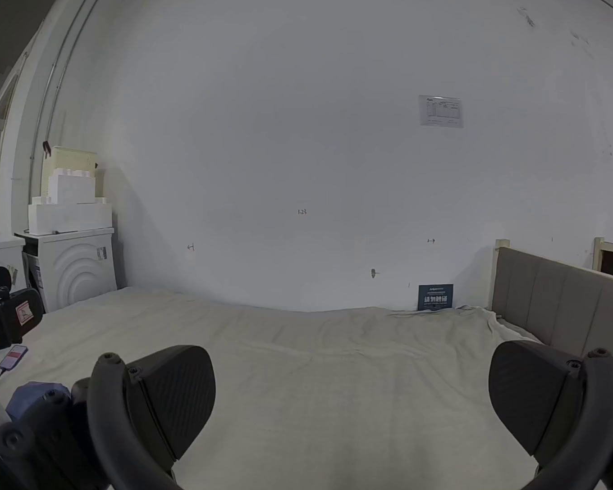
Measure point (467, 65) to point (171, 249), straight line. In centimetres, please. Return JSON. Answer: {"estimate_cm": 192}
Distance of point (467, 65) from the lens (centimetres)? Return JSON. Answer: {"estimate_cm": 91}
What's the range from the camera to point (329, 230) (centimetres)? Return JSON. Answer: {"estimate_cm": 118}
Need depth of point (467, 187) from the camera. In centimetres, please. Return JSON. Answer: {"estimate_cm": 102}
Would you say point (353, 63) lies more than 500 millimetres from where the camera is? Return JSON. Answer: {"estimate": true}
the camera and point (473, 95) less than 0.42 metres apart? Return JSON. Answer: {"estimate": false}
